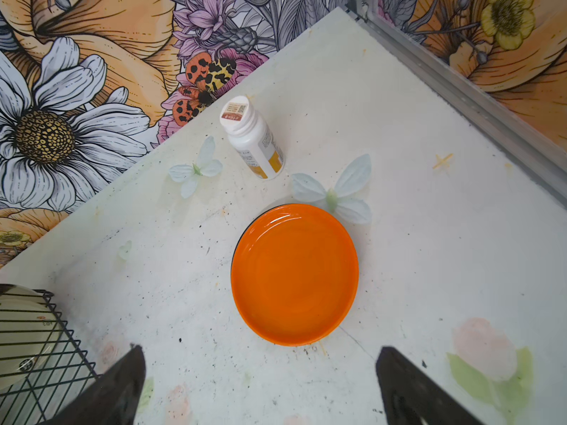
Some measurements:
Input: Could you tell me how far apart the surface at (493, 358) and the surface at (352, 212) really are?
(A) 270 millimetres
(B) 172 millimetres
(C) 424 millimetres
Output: (B)
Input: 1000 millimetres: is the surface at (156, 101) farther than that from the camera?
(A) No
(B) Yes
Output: (A)
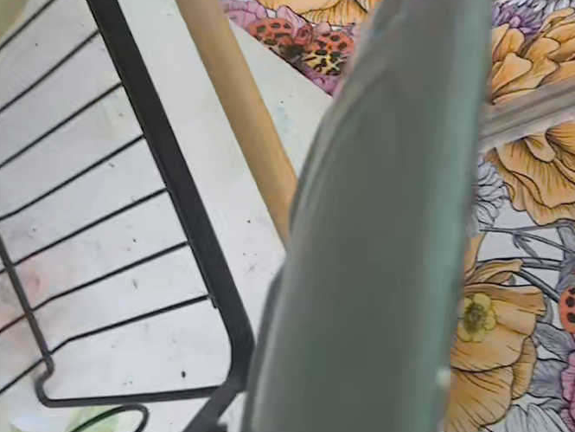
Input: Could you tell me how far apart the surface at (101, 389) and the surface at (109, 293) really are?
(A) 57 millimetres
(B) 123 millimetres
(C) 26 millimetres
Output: (A)
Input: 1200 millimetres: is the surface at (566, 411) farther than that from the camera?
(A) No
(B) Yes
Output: (A)
